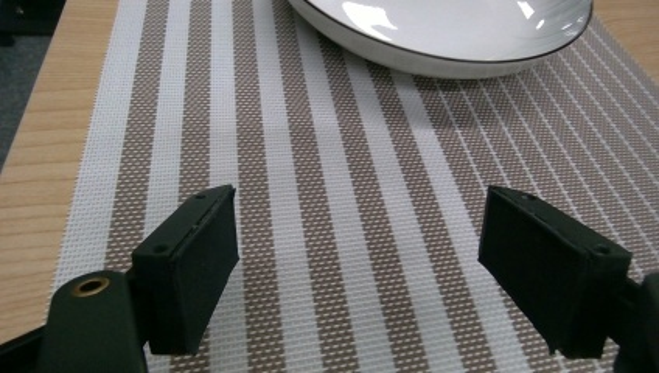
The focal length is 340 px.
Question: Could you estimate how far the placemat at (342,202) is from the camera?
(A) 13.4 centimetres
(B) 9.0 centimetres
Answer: (A)

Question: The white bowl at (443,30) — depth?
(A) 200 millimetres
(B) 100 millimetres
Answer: (A)

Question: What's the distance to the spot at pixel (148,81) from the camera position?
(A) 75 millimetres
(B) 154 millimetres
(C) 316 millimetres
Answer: (B)

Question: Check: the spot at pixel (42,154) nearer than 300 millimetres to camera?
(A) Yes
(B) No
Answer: (A)

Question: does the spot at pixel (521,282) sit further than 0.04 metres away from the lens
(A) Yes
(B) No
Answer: (A)

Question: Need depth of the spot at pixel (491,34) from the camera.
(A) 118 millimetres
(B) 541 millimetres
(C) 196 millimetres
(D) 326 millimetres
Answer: (C)

